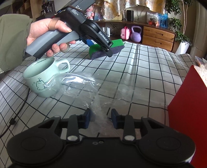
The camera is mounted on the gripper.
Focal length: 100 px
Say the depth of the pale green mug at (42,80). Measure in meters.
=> ~0.153 meters
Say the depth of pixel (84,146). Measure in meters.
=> ~0.053 meters
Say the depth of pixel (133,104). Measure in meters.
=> ~0.177 meters
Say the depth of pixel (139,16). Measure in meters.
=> ~1.201 meters
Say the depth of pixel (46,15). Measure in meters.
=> ~1.418 meters
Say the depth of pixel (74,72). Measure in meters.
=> ~0.260 meters
